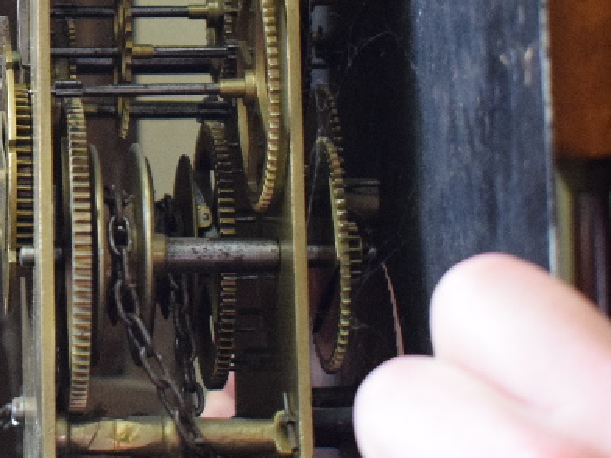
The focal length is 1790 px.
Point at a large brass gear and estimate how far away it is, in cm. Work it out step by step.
Position in the image: (77, 254)
Endpoints: (74, 98), (80, 410)
Apparent size = √((80 − 74)² + (410 − 98)²) = 312 px
Real size ≈ 8.0 cm
Depth = focal length × real size ÷ apparent size = 1790 × 8.0 ÷ 312 = 45.9 cm
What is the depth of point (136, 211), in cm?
47.8
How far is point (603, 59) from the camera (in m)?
0.378
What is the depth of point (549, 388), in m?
0.344
